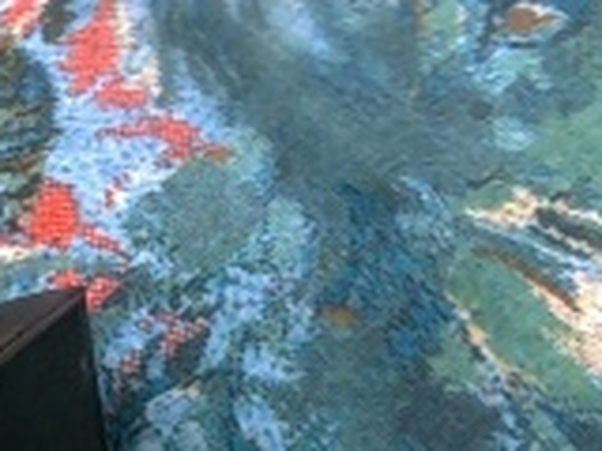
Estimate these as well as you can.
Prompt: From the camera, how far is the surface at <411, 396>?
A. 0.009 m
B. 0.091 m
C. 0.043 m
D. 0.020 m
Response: B. 0.091 m

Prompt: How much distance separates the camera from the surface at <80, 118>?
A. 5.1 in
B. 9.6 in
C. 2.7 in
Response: A. 5.1 in

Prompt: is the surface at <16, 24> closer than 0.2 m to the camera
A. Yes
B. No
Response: A. Yes

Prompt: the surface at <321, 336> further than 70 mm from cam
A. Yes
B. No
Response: A. Yes

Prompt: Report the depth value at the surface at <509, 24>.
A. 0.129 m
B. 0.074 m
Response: A. 0.129 m

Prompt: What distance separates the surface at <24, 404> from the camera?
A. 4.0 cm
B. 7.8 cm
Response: B. 7.8 cm

